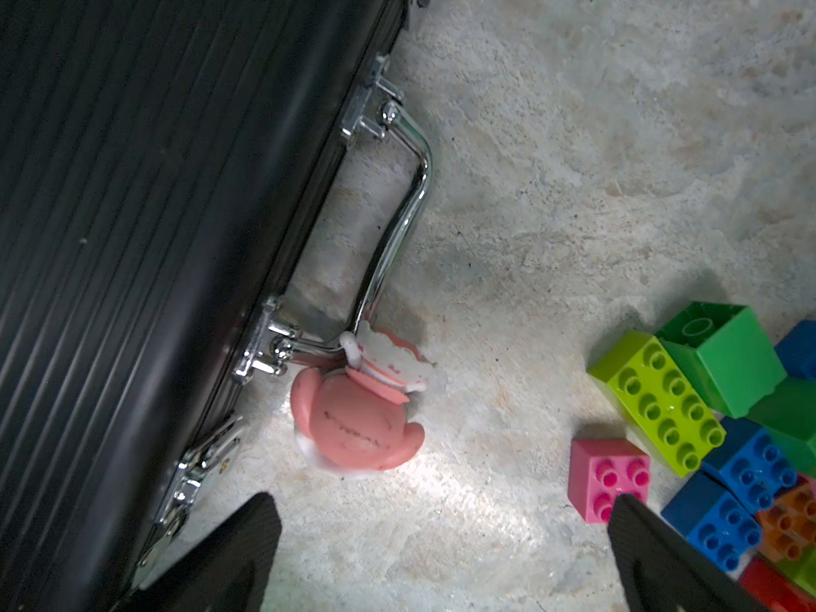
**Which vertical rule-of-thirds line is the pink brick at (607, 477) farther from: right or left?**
Left

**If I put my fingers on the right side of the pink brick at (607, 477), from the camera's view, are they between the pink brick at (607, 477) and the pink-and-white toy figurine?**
No

